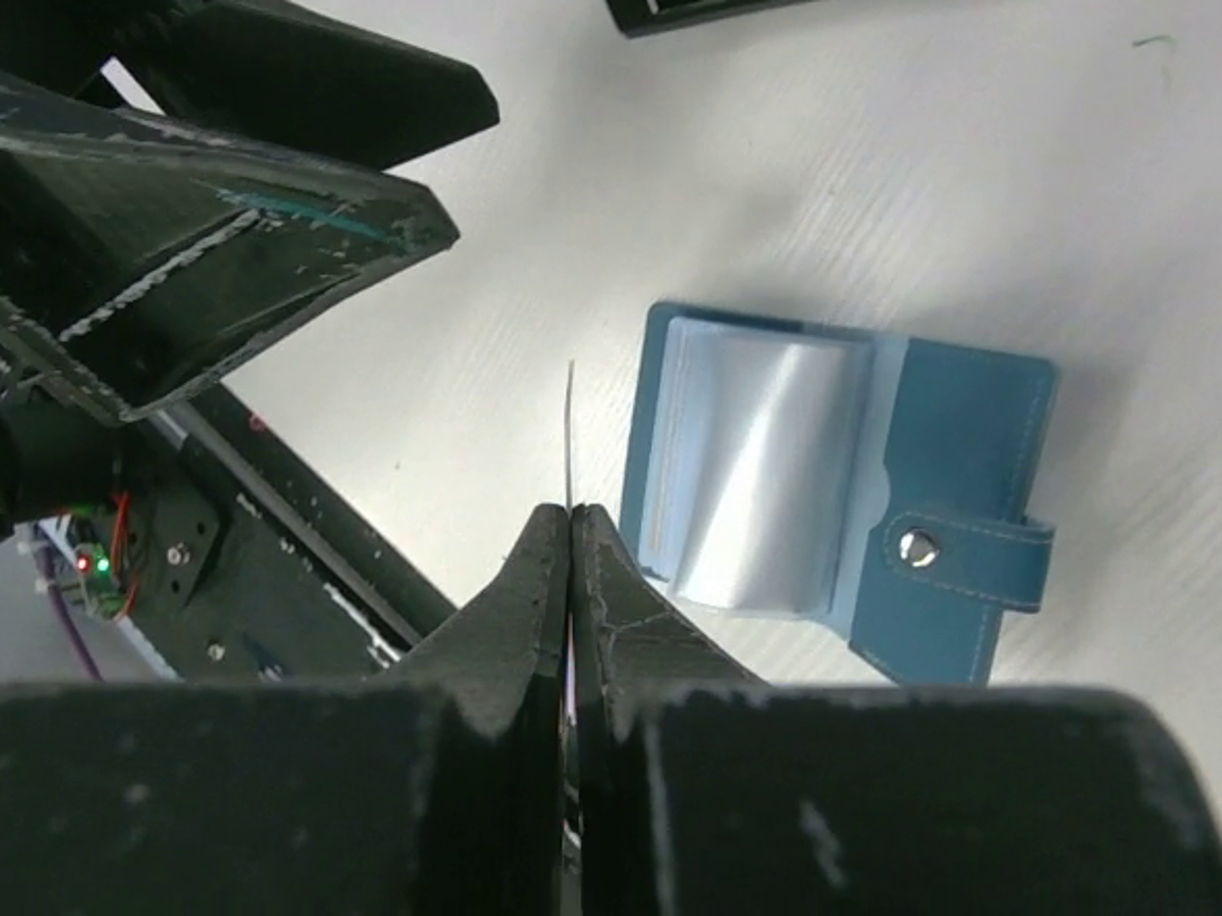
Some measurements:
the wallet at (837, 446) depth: 29.3 cm
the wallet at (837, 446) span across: 9.8 cm
